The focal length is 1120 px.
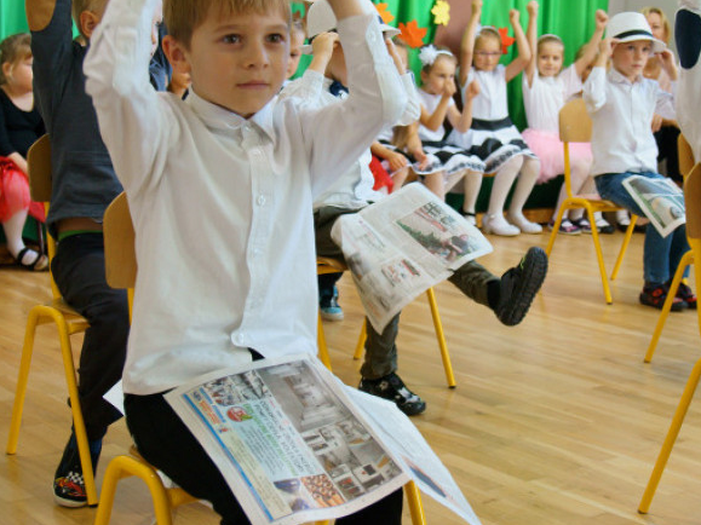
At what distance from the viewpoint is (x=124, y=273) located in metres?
1.57

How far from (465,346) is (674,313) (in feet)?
3.29

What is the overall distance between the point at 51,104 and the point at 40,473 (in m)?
0.77

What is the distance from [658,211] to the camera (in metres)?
3.77

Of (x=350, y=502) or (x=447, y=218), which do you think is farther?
(x=447, y=218)

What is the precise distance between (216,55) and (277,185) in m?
0.19

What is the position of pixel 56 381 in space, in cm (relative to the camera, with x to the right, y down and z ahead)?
(-79, 32, 306)

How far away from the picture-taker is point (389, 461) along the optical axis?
132 centimetres

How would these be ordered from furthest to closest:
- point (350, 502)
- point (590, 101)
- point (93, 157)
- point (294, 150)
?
point (590, 101), point (93, 157), point (294, 150), point (350, 502)

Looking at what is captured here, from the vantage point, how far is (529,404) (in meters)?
2.92

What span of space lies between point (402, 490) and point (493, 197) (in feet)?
14.6

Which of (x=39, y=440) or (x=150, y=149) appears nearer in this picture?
(x=150, y=149)

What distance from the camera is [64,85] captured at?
87.6 inches

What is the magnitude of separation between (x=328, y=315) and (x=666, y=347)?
112 centimetres

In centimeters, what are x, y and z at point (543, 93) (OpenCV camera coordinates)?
(108, -95, 621)

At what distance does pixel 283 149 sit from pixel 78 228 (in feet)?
2.98

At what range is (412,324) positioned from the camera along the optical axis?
380 cm

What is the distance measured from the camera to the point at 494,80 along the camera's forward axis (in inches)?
235

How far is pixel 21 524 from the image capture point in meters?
2.13

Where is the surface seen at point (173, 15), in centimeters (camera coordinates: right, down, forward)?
(-23, -33, 148)

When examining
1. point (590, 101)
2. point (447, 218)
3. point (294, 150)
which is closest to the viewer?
point (294, 150)

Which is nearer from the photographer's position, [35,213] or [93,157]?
[93,157]

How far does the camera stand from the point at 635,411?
113 inches
